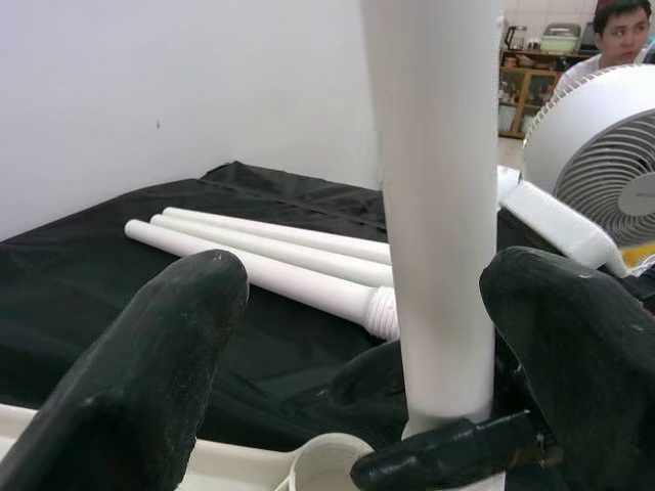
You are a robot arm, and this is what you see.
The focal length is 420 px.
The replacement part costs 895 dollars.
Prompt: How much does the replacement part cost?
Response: 895 dollars

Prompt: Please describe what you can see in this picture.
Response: My black gripper fingers are around an upright white tube, with more white tubes lying on a black cloth, and a white fan and a person in the background.

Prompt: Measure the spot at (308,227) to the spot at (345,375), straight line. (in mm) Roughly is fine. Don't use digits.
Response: Four hundred three millimetres.

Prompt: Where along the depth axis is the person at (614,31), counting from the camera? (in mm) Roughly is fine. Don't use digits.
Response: One thousand one hundred twenty-two millimetres.

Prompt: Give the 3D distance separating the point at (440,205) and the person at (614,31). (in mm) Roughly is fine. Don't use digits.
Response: One thousand three hundred sixty-one millimetres.

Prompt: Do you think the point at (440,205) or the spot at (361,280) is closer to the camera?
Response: The point at (440,205).

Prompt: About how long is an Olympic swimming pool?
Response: 50 metres

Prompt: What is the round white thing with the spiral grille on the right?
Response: It is an electric fan.

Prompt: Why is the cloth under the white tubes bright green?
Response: It isn't green; it's black.

